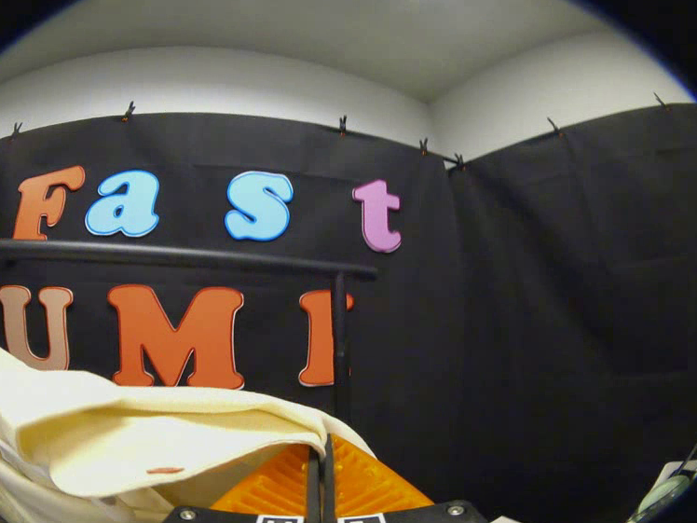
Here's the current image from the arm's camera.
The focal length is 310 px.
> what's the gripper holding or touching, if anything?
a piece of cream fabric
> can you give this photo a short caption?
robot gripper with cloth by a lettered backdrop
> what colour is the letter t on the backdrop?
pinkish purple
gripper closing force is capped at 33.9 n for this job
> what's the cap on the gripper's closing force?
the closing force is capped at 33.9 n.
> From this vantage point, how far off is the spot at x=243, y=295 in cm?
76.8
